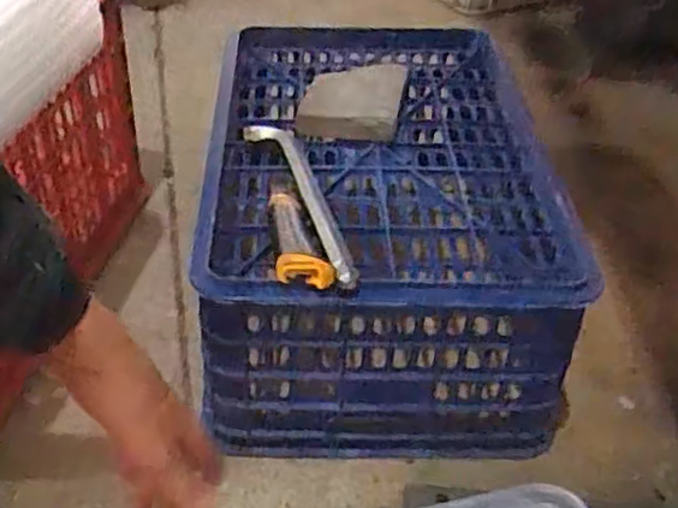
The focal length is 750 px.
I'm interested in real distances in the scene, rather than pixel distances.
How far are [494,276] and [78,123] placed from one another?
0.452 meters

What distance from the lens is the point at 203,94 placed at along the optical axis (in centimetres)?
121.9

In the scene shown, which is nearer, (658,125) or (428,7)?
(658,125)

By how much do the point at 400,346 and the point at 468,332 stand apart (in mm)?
54

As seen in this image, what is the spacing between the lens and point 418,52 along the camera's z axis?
0.890 metres

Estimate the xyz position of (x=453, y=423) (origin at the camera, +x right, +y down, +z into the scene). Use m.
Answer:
(0.101, 0.149, 0.671)

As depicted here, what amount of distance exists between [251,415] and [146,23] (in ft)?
3.076

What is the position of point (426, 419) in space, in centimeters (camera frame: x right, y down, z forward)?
(7.6, 14.5, 66.8)

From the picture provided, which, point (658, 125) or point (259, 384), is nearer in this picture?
point (259, 384)

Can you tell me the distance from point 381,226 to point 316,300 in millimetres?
125

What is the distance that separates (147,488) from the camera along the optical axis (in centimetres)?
47.1

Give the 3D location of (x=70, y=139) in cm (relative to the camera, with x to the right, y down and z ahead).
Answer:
(-27.5, -11.7, 75.7)

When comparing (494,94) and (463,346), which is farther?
(494,94)

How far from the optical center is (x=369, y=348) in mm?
607

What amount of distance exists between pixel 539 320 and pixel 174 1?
1088mm

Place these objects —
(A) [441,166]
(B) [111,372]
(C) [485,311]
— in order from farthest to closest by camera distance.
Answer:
(A) [441,166] → (C) [485,311] → (B) [111,372]

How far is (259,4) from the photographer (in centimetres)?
135.0

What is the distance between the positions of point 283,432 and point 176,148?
513 millimetres

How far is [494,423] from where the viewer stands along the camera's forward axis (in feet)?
2.200

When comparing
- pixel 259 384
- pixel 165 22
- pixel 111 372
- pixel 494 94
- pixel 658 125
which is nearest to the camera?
pixel 111 372

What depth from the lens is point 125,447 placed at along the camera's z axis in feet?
1.511

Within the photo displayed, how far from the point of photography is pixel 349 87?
2.524 ft

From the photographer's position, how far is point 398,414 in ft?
2.179
